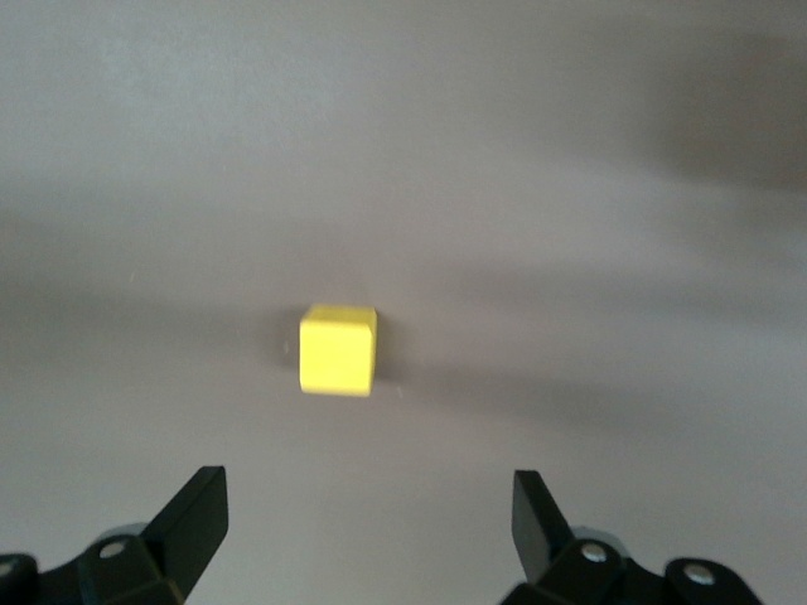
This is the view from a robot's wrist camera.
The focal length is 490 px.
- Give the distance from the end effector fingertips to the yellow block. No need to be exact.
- 0.18 m
